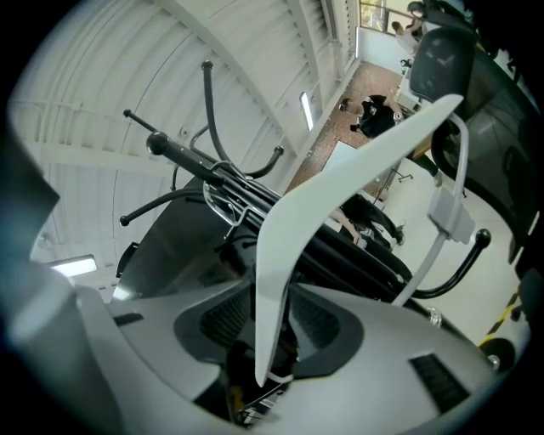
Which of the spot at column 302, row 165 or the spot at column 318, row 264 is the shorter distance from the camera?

the spot at column 318, row 264

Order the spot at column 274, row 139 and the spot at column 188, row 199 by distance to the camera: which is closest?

the spot at column 188, row 199

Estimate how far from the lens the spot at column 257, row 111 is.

about 1.86 metres

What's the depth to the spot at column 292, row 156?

about 3.62 metres

